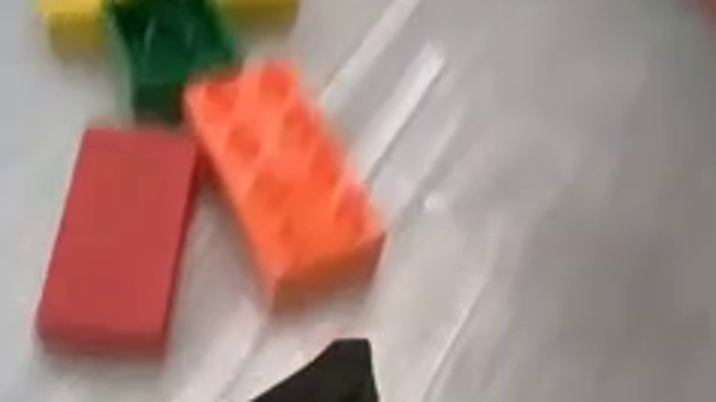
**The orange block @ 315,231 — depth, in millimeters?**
about 255 millimeters

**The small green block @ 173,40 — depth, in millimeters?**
about 280 millimeters

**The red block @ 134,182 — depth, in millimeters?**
about 256 millimeters

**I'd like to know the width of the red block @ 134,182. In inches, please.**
about 1.2 inches

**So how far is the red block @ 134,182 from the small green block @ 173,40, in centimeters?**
about 4.9 centimeters

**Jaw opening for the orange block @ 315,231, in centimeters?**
about 3.3 centimeters

